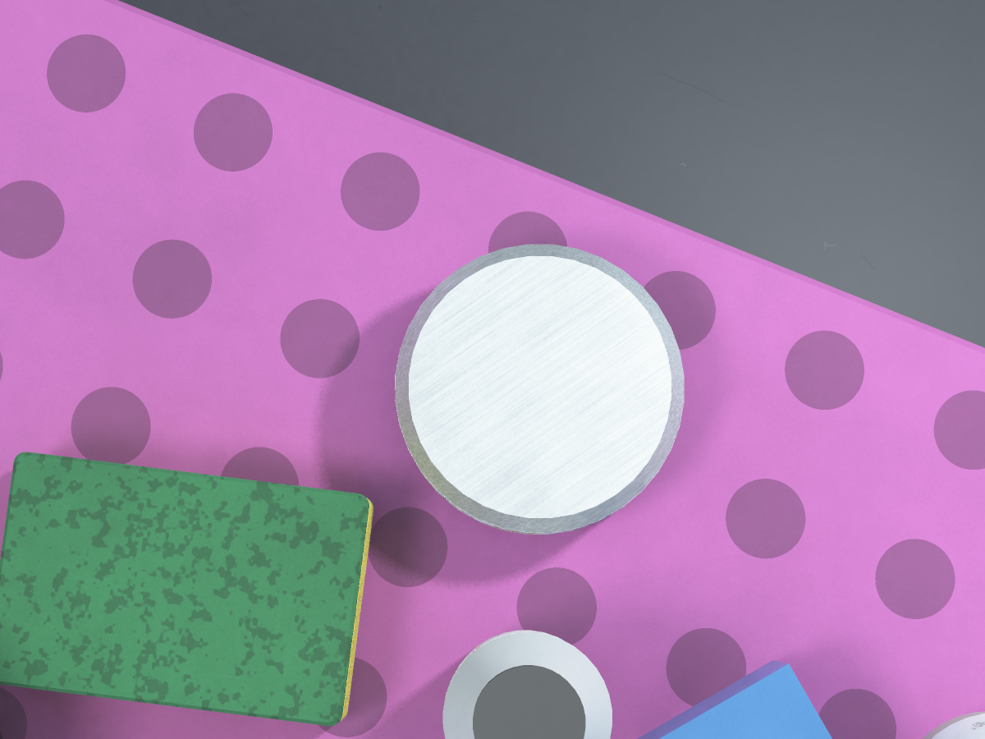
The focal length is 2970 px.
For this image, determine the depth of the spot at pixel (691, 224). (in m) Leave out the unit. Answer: 1.70
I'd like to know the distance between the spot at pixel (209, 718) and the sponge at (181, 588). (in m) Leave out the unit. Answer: 0.06
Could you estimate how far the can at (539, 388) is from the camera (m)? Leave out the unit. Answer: 0.87
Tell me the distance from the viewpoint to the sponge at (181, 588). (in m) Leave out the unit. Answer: 0.86
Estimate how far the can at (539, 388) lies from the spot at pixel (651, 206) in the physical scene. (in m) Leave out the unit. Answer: 0.85
